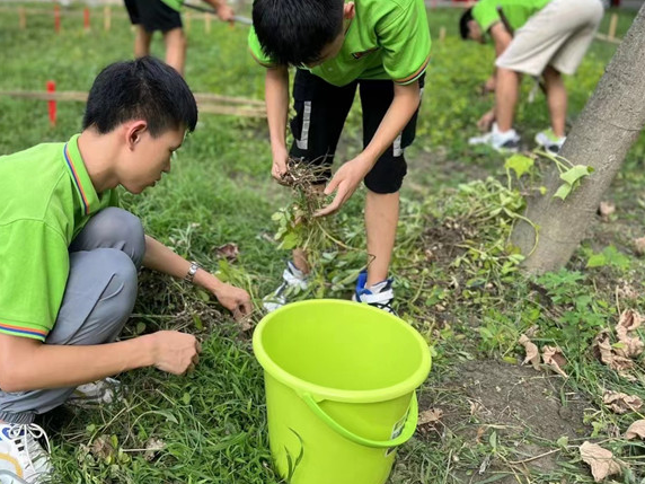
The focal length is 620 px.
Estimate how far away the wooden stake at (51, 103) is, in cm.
445.3
